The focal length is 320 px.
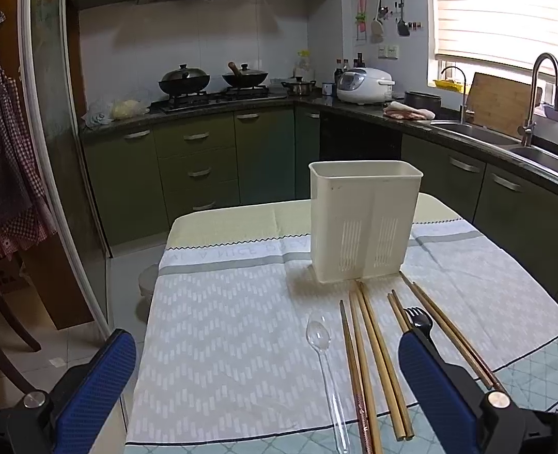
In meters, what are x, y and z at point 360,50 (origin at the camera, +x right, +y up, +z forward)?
(0.580, 1.245, 1.953)

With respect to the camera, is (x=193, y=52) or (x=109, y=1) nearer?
(x=109, y=1)

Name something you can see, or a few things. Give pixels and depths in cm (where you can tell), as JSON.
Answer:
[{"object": "sink", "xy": [548, 159]}, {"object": "cream plastic utensil holder", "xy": [365, 221], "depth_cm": 40.1}, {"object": "clothed table", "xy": [228, 330], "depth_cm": 36.9}, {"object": "clear plastic spoon", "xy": [329, 381]}]

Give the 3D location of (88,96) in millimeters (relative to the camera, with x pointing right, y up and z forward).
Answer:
(-1273, 901, 1742)

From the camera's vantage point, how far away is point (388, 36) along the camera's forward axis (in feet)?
5.58

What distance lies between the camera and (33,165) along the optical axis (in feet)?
2.87

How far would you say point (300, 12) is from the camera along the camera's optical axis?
2.17 metres

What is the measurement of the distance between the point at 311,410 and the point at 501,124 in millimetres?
1537

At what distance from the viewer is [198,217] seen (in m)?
0.64

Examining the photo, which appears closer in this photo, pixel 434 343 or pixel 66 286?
pixel 434 343

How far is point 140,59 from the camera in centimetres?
181.0

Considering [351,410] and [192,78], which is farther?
[192,78]

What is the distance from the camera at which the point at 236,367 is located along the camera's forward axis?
0.32m

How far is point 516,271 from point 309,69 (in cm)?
233.6

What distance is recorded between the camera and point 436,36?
56.58 inches

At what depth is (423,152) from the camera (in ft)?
3.71

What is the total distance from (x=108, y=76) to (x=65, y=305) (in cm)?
149.9

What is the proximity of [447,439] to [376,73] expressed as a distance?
1.85 metres
